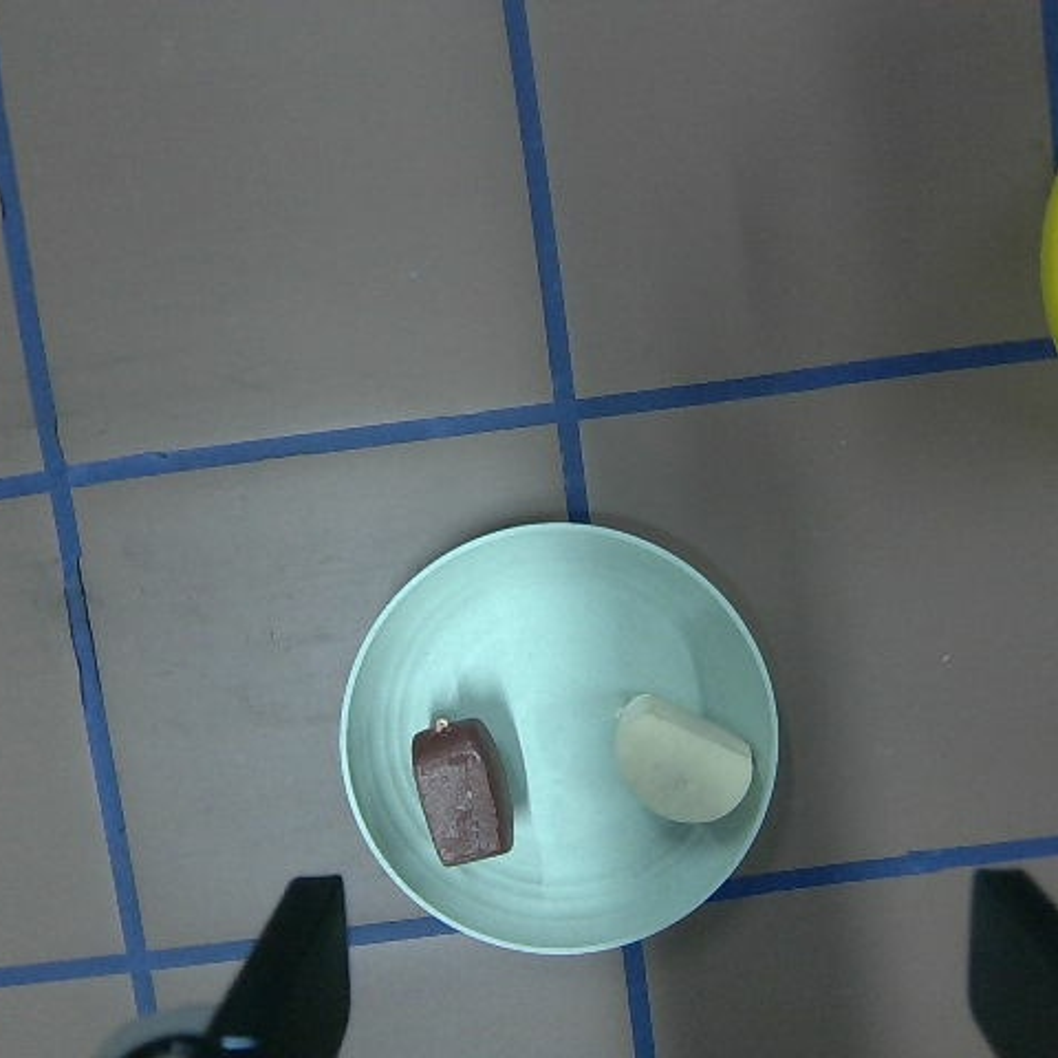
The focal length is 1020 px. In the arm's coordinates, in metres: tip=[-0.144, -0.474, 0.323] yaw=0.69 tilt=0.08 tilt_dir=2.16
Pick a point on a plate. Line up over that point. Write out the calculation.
Plate: pixel (543, 616)
Where the gripper would land: (600, 635)
Error right in the image ≈ -0.026 m
Error up in the image ≈ 0.010 m
Image right, in the arm's axes = (cos(yaw), sin(yaw)) = (cos(0.69), sin(0.69)) = (0.771, 0.637)
Image up, in the arm's axes = (-sin(yaw), cos(yaw)) = (-0.637, 0.771)
Move = error right × image right + error up × image up = -0.026 × (0.771, 0.637) + 0.010 × (-0.637, 0.771) = (-0.026, -0.009) m
New position = tip + move = (-0.144, -0.474) + (-0.026, -0.009) = (-0.170, -0.483) m
Distance to move = √((-0.026)² + (-0.009)²) = 0.028 m
Lined up already (within 0.02 m)? 0.028 ≥ 0.02, so no
